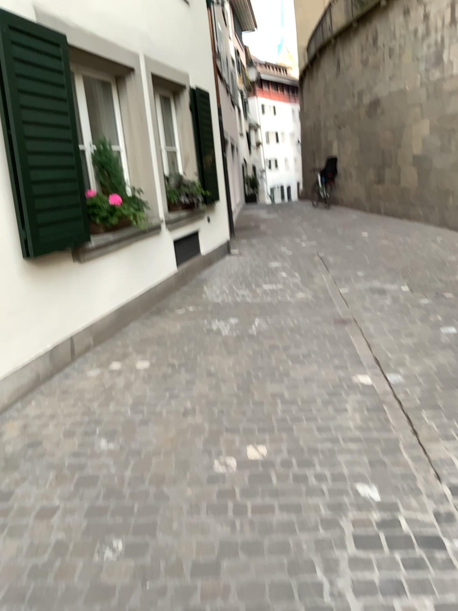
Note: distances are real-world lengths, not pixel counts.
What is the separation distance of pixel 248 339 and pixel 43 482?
2.19 meters

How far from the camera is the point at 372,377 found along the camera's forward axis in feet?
11.3

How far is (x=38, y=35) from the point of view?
335 cm

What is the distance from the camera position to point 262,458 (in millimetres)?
2568

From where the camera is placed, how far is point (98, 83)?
486 cm

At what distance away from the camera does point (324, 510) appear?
85.6 inches

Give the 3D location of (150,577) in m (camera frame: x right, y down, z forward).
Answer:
(-0.29, 0.99, 1.87)

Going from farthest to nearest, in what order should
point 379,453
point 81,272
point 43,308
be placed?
point 81,272 → point 43,308 → point 379,453

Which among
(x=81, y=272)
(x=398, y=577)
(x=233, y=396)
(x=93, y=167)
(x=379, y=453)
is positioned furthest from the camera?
(x=93, y=167)

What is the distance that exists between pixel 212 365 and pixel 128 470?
54.5 inches

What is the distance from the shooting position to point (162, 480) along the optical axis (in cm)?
242

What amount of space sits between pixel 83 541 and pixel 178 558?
407 mm

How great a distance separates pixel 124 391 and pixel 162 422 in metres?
0.54

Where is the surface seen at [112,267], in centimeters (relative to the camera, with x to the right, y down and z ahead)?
(-106, -33, 462)

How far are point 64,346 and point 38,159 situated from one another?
4.41ft

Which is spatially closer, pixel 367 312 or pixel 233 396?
pixel 233 396

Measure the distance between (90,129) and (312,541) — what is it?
13.2 feet

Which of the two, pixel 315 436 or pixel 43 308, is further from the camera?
pixel 43 308

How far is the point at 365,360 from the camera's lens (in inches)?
147

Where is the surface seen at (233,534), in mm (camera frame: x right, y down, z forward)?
(15, 925, 2057)

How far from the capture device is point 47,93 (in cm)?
348

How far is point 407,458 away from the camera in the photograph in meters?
2.51

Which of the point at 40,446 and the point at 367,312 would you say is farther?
the point at 367,312
